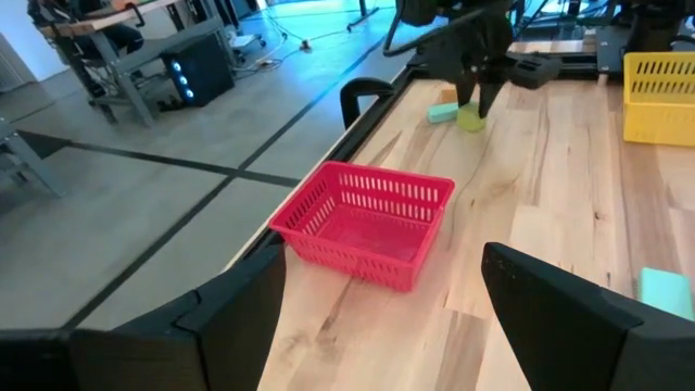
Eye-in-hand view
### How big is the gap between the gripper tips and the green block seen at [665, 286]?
Close to 277 millimetres.

